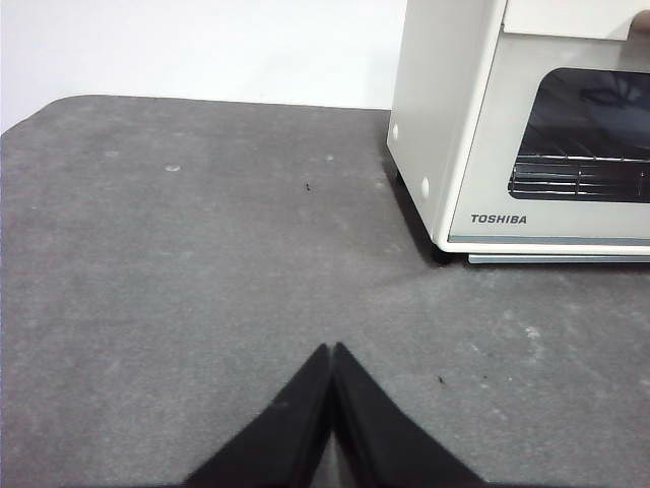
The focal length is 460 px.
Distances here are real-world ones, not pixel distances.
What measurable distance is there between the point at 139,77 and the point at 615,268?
2.111 ft

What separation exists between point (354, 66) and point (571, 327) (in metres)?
0.502

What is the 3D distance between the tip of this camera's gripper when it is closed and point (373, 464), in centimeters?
5.4

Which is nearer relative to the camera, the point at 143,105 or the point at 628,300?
the point at 628,300

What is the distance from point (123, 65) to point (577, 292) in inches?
25.27

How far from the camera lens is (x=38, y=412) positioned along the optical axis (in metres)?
0.238

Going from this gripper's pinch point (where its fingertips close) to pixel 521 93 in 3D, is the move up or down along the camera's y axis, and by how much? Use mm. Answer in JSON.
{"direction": "up", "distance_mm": 122}

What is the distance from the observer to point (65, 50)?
64.2 cm

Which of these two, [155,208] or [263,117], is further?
[263,117]

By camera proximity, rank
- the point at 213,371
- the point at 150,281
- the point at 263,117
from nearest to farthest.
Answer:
the point at 213,371, the point at 150,281, the point at 263,117

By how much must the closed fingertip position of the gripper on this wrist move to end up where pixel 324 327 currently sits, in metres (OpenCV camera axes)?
(-0.007, 0.026, 0.182)

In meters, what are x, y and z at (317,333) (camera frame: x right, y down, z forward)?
(-0.010, 0.058, 0.300)

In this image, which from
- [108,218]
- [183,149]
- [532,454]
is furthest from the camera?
[183,149]

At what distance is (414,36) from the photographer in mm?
404

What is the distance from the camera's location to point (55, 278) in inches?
12.87

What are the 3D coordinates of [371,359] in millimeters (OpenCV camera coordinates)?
(24, 71, 285)

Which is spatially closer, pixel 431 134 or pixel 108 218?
pixel 431 134

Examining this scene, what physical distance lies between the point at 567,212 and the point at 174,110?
0.531 m

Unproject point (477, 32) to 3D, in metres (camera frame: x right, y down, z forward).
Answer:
(0.084, -0.124, 0.270)

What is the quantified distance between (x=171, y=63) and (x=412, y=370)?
580 mm

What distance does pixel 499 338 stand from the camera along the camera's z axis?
31.1 cm

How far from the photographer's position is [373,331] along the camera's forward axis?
1.006 feet

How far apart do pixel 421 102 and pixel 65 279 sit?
0.993 feet

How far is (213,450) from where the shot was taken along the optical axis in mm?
228

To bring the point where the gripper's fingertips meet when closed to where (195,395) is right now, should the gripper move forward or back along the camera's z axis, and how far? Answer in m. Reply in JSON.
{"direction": "forward", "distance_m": 0.130}

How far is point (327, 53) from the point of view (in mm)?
673

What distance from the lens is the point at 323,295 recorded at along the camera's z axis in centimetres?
33.4
